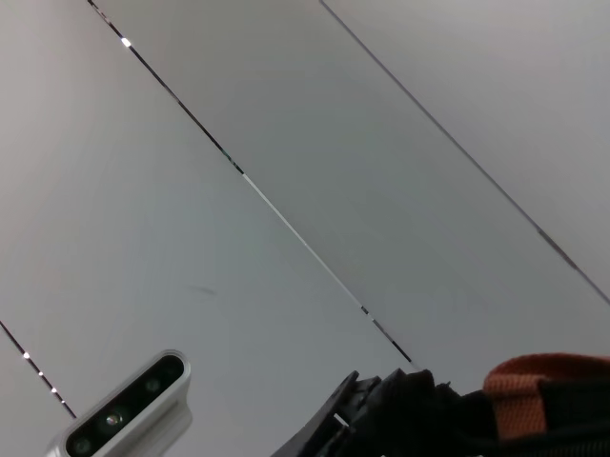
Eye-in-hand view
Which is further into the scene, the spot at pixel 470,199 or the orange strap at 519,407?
the spot at pixel 470,199
